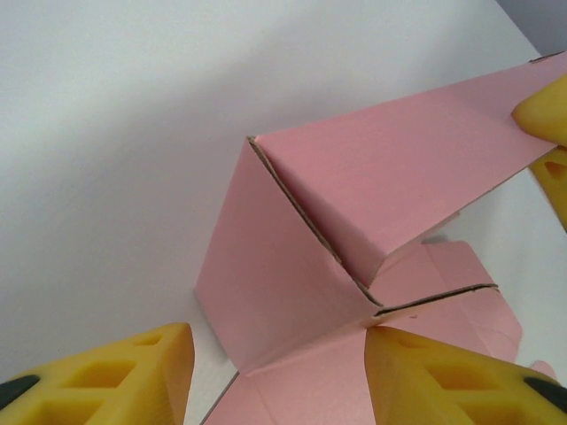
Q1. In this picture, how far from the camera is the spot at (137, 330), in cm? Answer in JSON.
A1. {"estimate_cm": 14.2}

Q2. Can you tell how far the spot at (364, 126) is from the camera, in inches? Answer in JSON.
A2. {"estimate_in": 3.3}

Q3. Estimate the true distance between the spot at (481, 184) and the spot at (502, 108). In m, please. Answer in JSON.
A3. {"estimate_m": 0.047}

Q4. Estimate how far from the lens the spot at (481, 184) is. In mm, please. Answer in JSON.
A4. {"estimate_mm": 79}

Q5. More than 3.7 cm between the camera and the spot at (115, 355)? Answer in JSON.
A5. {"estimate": true}

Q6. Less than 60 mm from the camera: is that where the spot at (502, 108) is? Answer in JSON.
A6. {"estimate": false}

